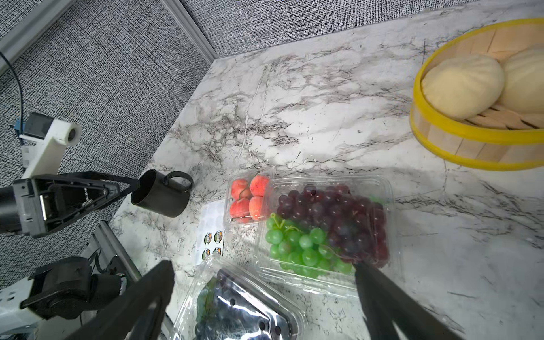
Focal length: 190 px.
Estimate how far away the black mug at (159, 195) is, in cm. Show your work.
True span ~ 9.2 cm
Edges: (154, 212), (168, 173)
Span in pixels = sqrt((168 - 154)**2 + (212 - 173)**2) = 41 px
Depth = focal length * true span / span in pixels = 190 * 9.2 / 41 = 42.6 cm
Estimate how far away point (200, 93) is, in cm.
76.0
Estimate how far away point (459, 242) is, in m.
0.220
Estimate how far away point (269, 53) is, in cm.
63.9
